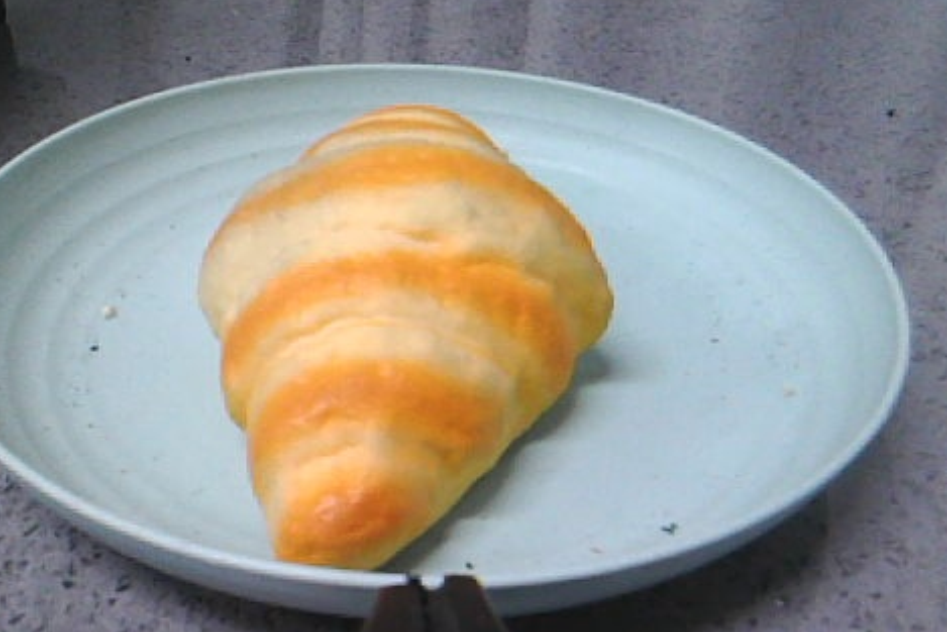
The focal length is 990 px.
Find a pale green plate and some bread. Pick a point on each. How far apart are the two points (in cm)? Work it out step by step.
Pale green plate: at (750, 368), depth: about 22.2 cm
Bread: at (386, 336), depth: about 17.2 cm
Gap in the image plane: about 7.9 cm
Depth gap = 22.2 - 17.2 = 5.0 cm
Distance = sqrt(gap in the image plane^2 + depth gap^2) = sqrt(7.9^2 + 5.0^2) = 9.3 cm
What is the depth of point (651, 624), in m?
0.170
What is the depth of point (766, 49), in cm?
40.1
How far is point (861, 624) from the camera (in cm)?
17.2
